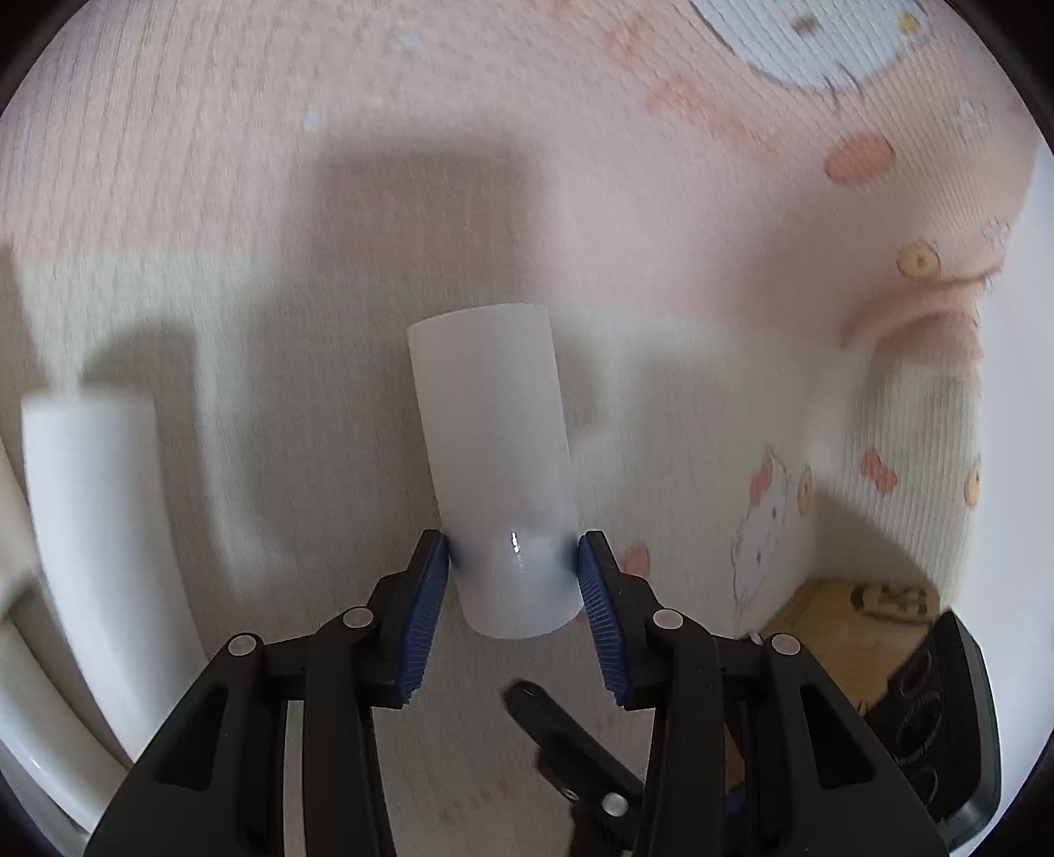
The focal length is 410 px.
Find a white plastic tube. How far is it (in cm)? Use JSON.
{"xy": [493, 462], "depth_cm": 11.1}
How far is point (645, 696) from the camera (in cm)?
6.4
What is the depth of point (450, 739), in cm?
13.3
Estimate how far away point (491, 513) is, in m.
0.113
